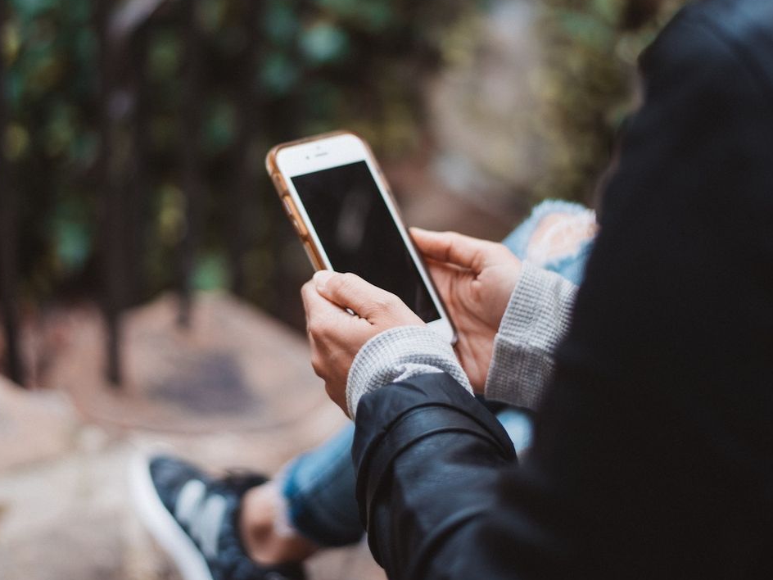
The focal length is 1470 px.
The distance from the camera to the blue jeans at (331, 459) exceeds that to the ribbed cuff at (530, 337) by 209 mm.
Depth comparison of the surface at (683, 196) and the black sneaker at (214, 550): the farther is the black sneaker at (214, 550).
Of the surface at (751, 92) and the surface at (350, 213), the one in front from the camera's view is the surface at (751, 92).
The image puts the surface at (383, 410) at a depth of 848 mm.
